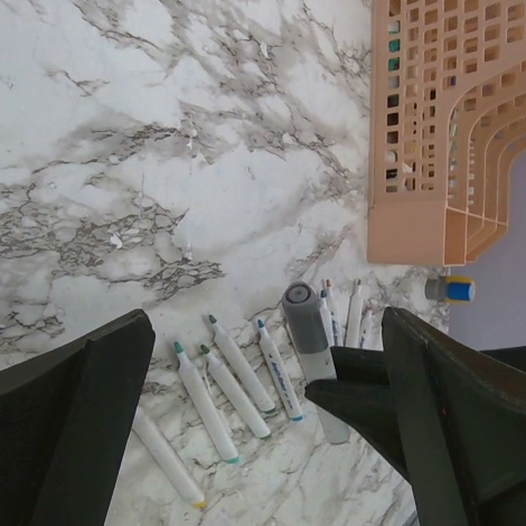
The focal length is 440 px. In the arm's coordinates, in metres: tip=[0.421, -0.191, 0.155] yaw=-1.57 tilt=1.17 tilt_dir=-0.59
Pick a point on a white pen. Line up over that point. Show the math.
White pen: pixel (272, 355)
Where the gripper would land: (64, 298)
Offset right in the image ≈ 0.167 m
Offset up in the image ≈ -0.058 m
Image right, in the arm's axes = (cos(yaw), sin(yaw)) = (cos(-1.57), sin(-1.57)) = (0.001, -1.000)
Image up, in the arm's axes = (-sin(yaw), cos(yaw)) = (1.000, 0.001)
Move = offset right × image right + offset up × image up = 0.167 × (0.001, -1.000) + (-0.058) × (1.000, 0.001) = (-0.058, -0.167) m
New position = tip + move = (0.421, -0.191) + (-0.058, -0.167) = (0.363, -0.358) m
Distance to move = √((-0.058)² + (-0.167)²) = 0.177 m
Lined up already (within 0.02 m)? 0.177 ≥ 0.02, so no
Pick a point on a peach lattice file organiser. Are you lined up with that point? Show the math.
Peach lattice file organiser: pixel (473, 64)
Where the gripper would land: (64, 298)
Offset right in the image ≈ 0.357 m
Offset up in the image ≈ 0.221 m
Image right, in the arm's axes = (cos(yaw), sin(yaw)) = (cos(-1.57), sin(-1.57)) = (0.001, -1.000)
Image up, in the arm's axes = (-sin(yaw), cos(yaw)) = (1.000, 0.001)
Move = offset right × image right + offset up × image up = 0.357 × (0.001, -1.000) + 0.221 × (1.000, 0.001) = (0.221, -0.357) m
New position = tip + move = (0.421, -0.191) + (0.221, -0.357) = (0.642, -0.548) m
Distance to move = √(0.221² + (-0.357)²) = 0.420 m
Lined up (within 0.02 m)? 0.420 ≥ 0.02, so no
